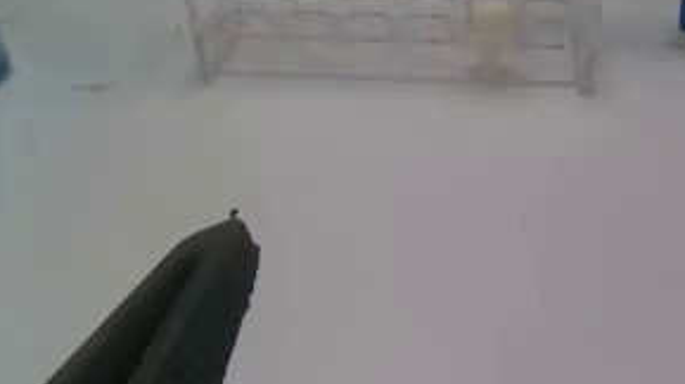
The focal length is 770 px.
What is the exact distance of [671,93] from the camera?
0.450 m

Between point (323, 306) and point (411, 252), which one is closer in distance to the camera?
point (323, 306)

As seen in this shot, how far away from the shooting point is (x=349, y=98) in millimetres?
469

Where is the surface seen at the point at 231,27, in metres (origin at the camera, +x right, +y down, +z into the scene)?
(-0.065, -0.099, 0.507)

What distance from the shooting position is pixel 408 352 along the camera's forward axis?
29.8cm

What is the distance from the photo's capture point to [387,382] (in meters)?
0.286

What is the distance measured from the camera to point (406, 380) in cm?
28.6

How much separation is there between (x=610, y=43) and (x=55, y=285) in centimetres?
36.6

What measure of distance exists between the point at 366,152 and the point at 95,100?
0.170 m

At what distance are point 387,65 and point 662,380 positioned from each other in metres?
0.278

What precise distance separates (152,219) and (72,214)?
39mm

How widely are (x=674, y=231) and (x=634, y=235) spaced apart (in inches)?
0.81

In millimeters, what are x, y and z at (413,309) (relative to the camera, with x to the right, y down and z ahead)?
(30, 49, 318)

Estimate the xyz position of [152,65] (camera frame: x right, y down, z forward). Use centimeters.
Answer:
(-11.4, -7.7, 52.1)

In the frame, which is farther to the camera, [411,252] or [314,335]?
[411,252]

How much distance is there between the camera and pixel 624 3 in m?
0.560

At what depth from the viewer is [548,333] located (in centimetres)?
29.9

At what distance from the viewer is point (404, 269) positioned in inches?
13.36

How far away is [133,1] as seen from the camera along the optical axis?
0.604 metres

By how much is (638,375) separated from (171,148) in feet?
0.898
